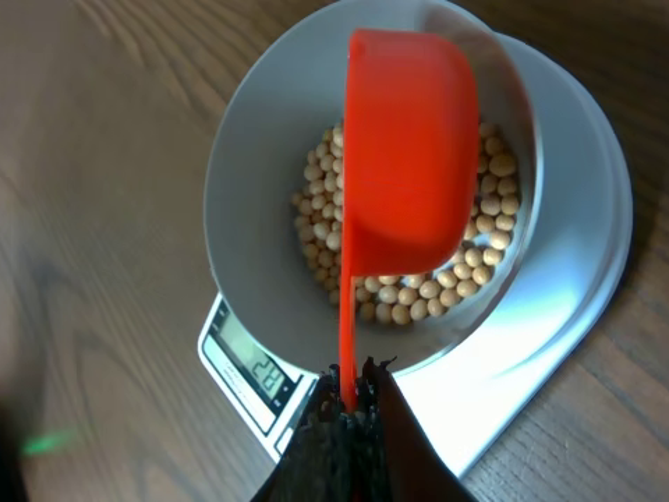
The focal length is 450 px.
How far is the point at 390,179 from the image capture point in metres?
0.099

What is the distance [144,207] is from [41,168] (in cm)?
17.6

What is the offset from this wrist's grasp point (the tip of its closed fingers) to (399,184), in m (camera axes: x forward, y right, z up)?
(0.004, 0.013, 0.049)

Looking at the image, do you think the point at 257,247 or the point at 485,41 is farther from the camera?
the point at 257,247

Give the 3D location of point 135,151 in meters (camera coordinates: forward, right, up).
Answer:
(0.347, -0.152, 0.076)

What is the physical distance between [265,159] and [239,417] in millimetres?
161

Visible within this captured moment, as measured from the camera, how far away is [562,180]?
144mm

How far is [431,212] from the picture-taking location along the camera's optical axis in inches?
3.97

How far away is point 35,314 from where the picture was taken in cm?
41.6

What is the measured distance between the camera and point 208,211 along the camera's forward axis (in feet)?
0.558

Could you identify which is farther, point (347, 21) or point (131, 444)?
point (131, 444)

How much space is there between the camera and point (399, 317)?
0.165 m

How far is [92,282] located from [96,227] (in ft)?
0.145

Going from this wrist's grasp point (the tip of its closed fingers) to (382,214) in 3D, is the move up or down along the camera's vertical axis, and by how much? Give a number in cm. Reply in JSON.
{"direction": "up", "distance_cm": 4.2}

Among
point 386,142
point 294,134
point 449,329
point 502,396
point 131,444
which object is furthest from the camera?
point 131,444

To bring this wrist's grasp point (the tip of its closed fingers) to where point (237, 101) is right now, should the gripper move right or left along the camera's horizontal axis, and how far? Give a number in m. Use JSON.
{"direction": "left", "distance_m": 0.037}

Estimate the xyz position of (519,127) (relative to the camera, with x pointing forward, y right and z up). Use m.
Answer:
(0.134, 0.055, 0.037)

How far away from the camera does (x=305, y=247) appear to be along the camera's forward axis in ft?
0.619

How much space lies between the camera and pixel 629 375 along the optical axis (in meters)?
0.163

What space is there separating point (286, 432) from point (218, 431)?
70 millimetres

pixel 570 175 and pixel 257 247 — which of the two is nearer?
pixel 570 175

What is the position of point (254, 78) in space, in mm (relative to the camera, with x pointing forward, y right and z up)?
(164, -29, 62)

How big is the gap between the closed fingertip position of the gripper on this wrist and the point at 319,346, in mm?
60

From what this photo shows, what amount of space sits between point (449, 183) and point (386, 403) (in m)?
0.051

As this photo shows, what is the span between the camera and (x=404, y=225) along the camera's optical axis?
10.1 cm

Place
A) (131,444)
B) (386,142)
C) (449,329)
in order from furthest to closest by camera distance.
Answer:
1. (131,444)
2. (449,329)
3. (386,142)

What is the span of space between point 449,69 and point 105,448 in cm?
36.3
